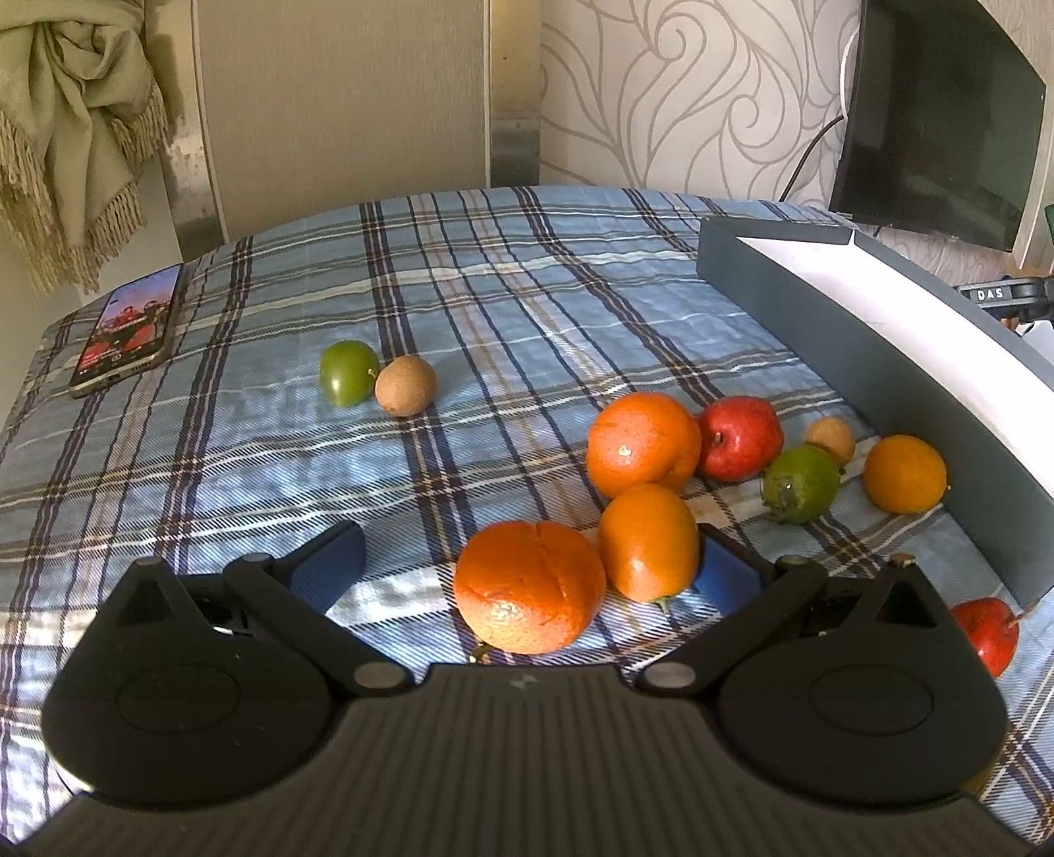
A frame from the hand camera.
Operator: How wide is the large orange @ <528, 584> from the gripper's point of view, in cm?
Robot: It measures about 3.9 centimeters.
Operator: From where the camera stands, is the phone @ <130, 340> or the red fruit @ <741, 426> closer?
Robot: The red fruit, it seems.
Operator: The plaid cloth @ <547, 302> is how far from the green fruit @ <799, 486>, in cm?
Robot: Roughly 17.7 centimeters.
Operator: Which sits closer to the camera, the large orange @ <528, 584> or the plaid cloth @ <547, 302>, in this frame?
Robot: The large orange is in front.
